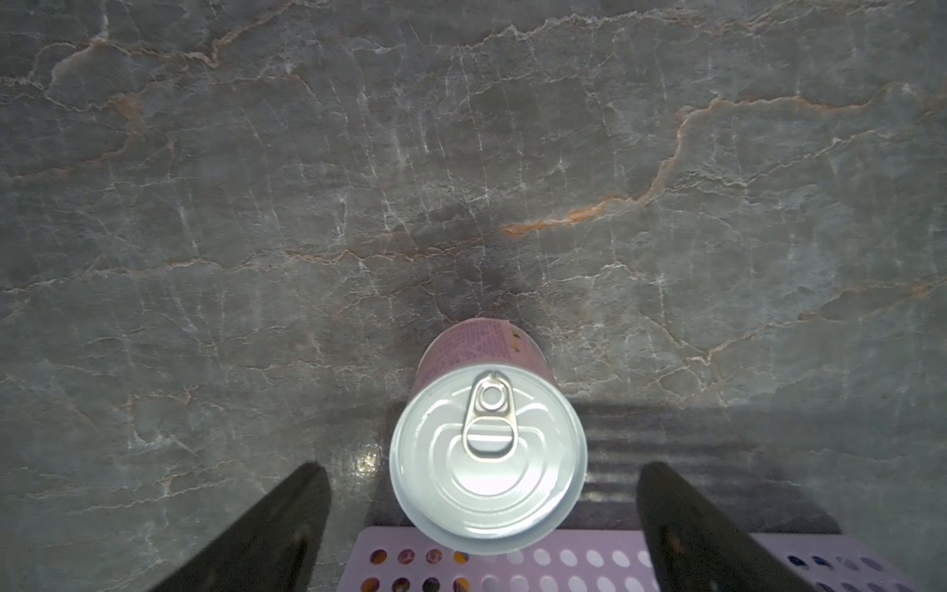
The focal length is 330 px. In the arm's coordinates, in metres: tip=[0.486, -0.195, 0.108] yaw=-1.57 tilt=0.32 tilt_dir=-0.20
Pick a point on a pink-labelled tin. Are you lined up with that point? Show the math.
Pink-labelled tin: pixel (488, 442)
Where the gripper would land: (472, 423)
Offset right in the image ~ 0.006 m
Offset up in the image ~ -0.008 m
Image right, in the arm's axes = (cos(yaw), sin(yaw)) = (cos(-1.57), sin(-1.57)) = (0.001, -1.000)
Image up, in the arm's axes = (-sin(yaw), cos(yaw)) = (1.000, 0.001)
Move = offset right * image right + offset up * image up = 0.006 * (0.001, -1.000) + (-0.008) * (1.000, 0.001) = (-0.008, -0.006) m
Goal = tip + move = (0.486, -0.195) + (-0.008, -0.006) = (0.478, -0.201) m
Length of the move = sqrt((-0.008)**2 + (-0.006)**2) = 0.010 m
Lined up (within 0.02 m)? 0.010 < 0.02, so yes
